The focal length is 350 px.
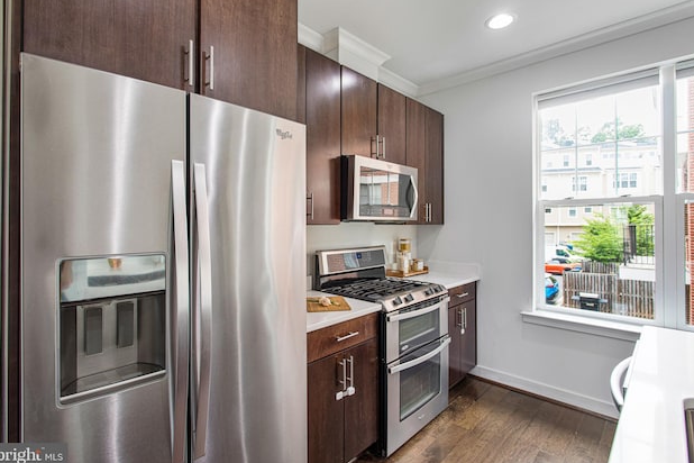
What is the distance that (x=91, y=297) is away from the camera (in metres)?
0.98

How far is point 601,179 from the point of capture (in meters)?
2.54

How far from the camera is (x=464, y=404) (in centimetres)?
260

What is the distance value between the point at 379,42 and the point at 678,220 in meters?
2.32

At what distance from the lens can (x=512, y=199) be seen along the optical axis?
9.32 ft

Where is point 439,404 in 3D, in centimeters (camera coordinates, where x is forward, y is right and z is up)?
(241, 65, -120)

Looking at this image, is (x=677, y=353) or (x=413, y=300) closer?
(x=677, y=353)

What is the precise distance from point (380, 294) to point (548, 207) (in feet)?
5.48

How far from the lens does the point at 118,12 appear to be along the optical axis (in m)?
1.06

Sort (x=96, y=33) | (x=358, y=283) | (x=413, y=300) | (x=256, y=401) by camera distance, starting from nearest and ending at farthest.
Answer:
(x=96, y=33) → (x=256, y=401) → (x=413, y=300) → (x=358, y=283)

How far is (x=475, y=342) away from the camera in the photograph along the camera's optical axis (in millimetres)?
3030

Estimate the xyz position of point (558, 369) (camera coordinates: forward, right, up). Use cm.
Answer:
(262, 161, -104)

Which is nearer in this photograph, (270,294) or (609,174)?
(270,294)

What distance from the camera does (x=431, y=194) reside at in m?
3.08

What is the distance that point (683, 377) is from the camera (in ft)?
3.70

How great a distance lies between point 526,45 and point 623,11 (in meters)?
0.57

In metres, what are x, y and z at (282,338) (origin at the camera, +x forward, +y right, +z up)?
(1.38, -0.26, -0.42)

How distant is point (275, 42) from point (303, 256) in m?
0.93

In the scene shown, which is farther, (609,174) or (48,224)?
(609,174)

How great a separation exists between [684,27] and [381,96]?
6.26 ft

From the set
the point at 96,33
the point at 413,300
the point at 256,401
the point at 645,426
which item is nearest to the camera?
the point at 645,426

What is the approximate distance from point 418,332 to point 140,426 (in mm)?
1609

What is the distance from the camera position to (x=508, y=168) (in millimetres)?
2858
